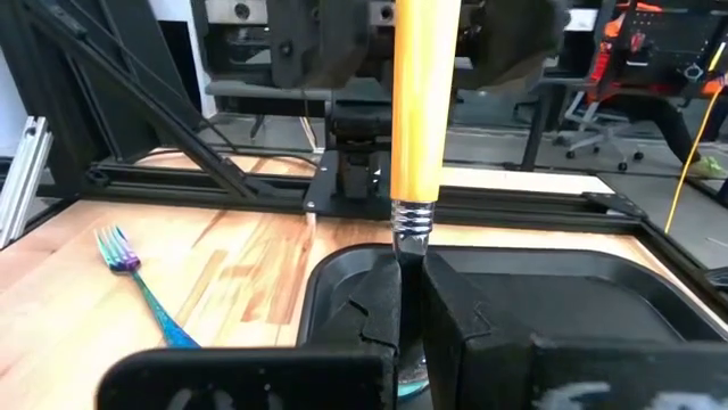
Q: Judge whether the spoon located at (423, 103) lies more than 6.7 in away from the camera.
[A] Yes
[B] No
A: [B] No
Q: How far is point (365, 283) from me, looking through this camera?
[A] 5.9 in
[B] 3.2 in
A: [B] 3.2 in
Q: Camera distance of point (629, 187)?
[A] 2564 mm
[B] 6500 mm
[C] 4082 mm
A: [A] 2564 mm
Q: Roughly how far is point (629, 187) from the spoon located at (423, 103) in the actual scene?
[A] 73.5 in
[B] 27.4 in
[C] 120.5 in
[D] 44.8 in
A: [C] 120.5 in
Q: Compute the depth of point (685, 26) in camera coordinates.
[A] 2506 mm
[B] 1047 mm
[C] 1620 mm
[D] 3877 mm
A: [C] 1620 mm
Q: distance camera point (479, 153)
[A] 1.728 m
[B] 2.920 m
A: [B] 2.920 m
